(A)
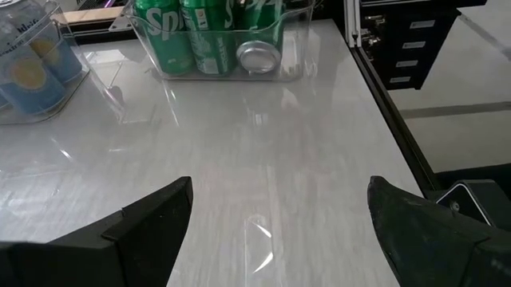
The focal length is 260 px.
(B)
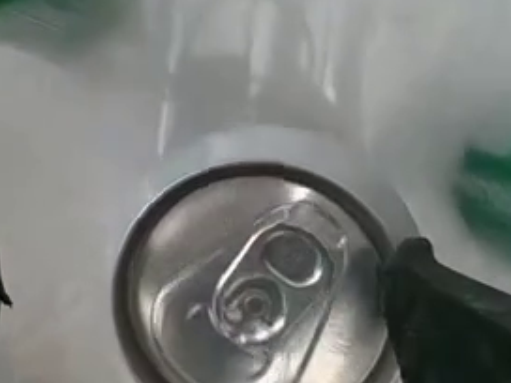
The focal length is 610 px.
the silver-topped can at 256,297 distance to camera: 11.7 centimetres
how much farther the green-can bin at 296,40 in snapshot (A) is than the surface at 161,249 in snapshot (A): 28.3 centimetres
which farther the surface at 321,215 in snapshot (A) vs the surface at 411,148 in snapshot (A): the surface at 411,148 in snapshot (A)
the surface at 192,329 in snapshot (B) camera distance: 11.5 centimetres
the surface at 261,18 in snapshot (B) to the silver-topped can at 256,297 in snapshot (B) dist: 13.5 centimetres
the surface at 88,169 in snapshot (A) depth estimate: 30.9 centimetres
